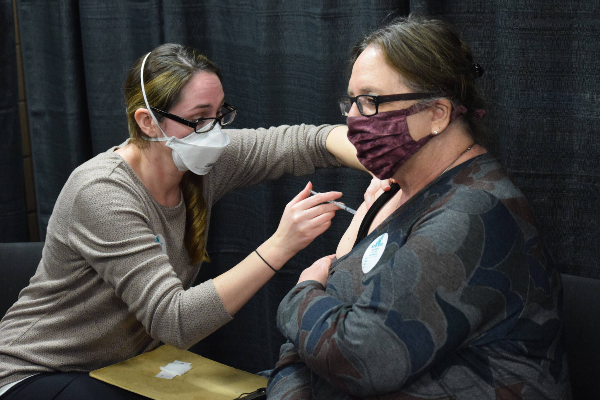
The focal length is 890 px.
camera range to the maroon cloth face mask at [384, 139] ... 4.0 feet
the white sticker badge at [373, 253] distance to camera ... 4.0 feet
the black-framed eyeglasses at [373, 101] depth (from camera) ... 4.0 feet
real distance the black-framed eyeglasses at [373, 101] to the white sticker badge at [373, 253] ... 0.7 feet
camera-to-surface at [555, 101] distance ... 4.7 feet
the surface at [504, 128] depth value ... 4.8 feet
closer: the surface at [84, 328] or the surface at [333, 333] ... the surface at [333, 333]
